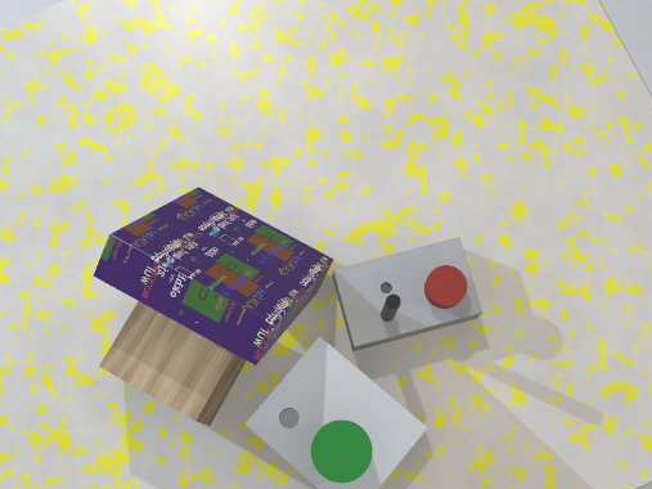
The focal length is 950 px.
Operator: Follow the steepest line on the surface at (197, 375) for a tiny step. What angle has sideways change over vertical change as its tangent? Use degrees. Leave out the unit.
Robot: 90
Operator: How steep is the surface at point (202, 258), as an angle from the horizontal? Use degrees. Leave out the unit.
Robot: 58
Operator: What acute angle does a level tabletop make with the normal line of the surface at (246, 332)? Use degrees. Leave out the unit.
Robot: 58
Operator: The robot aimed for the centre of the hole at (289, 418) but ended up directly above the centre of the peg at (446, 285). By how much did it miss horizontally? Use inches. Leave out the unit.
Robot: 6
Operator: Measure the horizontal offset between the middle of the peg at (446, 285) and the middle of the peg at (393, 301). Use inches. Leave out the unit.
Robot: 2
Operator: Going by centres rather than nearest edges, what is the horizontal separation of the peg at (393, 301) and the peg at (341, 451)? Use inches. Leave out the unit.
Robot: 4
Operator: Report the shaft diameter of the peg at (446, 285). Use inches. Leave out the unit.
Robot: 1
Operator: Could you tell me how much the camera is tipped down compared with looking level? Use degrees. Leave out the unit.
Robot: 77
